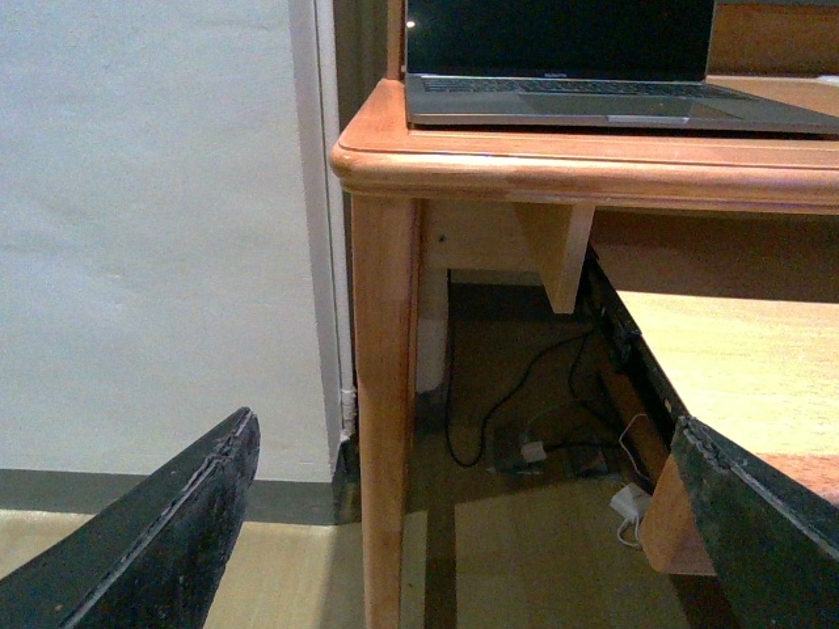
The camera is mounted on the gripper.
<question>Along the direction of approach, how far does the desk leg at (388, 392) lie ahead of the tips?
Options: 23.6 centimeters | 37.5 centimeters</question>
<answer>23.6 centimeters</answer>
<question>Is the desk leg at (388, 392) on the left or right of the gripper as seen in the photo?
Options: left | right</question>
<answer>left</answer>
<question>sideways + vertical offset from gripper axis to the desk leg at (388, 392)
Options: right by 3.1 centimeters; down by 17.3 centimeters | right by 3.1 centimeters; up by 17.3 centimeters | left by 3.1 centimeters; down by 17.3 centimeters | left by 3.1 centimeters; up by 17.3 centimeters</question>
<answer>left by 3.1 centimeters; down by 17.3 centimeters</answer>
